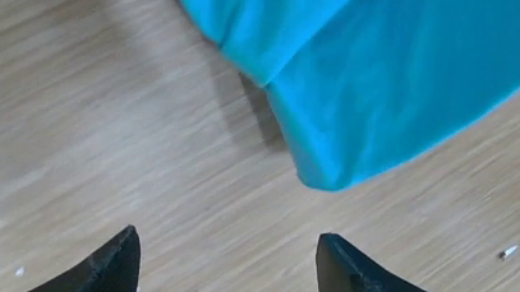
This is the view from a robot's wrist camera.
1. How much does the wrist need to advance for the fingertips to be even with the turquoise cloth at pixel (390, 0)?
12.5 cm.
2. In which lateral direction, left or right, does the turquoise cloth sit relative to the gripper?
Right.
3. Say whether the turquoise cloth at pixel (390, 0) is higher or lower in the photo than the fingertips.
Higher.
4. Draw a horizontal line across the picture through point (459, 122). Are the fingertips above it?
No.
